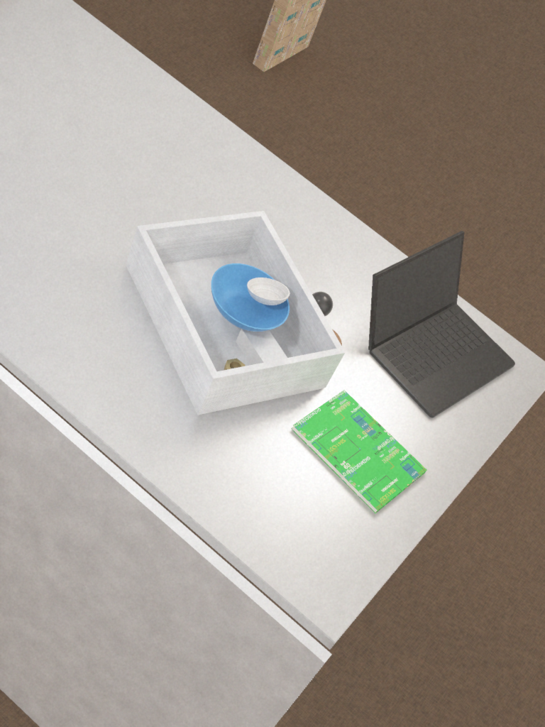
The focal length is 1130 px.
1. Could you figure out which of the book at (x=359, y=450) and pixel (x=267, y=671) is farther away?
The book at (x=359, y=450).
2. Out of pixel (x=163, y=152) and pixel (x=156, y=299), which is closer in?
Pixel (x=156, y=299).
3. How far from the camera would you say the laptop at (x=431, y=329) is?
8.4 feet.
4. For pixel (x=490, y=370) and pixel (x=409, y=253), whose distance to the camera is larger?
Pixel (x=409, y=253).
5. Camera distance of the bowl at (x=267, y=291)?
7.8 feet.
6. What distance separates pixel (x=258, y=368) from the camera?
7.2 feet.
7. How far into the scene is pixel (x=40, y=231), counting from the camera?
7.9 feet.
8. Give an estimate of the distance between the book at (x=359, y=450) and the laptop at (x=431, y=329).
1.4 feet.
